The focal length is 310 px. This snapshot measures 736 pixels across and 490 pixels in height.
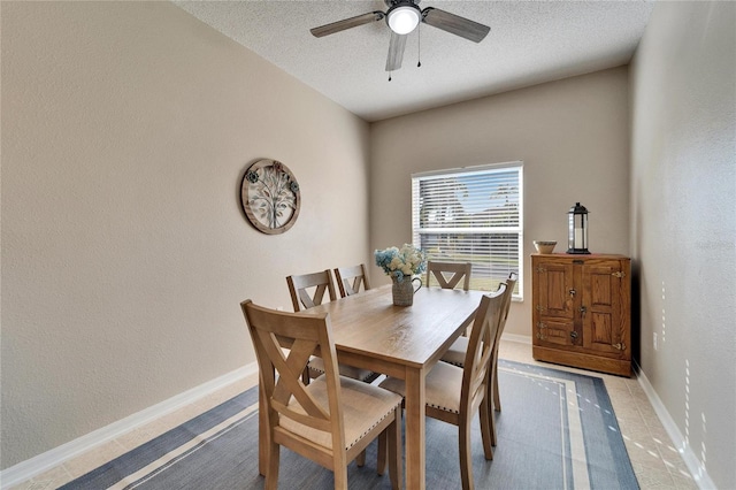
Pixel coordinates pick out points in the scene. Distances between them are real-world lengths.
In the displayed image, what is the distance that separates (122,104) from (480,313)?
97.6 inches

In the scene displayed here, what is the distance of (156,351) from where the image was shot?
2.20 meters

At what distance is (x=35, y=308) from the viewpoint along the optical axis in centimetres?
169

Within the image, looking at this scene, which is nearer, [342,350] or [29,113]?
[342,350]

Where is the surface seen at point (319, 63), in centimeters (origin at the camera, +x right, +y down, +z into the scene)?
(-47, -174, 300)

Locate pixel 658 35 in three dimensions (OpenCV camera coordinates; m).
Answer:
(2.03, -1.47, 2.19)

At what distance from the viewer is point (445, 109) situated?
3.97 m

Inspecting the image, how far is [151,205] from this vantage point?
7.13 ft

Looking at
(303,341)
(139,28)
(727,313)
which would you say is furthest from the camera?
(139,28)

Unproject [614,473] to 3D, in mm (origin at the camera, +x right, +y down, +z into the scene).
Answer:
(1266, 1172, 1608)

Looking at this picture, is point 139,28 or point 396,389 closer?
point 396,389

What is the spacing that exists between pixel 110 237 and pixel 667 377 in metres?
3.64

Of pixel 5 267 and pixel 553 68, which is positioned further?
pixel 553 68

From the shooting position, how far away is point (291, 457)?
1770 millimetres

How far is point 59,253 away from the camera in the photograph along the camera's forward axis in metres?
1.76

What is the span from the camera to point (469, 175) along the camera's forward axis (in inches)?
152

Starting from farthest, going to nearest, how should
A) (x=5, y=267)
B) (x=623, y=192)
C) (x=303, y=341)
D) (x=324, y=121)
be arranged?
(x=324, y=121), (x=623, y=192), (x=5, y=267), (x=303, y=341)

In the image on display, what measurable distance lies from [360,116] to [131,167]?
3.01 m

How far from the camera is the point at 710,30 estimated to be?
1.48 meters

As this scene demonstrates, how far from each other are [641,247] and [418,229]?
2.31m

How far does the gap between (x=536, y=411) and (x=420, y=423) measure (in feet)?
4.64

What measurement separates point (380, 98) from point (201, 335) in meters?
3.16

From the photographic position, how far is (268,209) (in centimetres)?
300
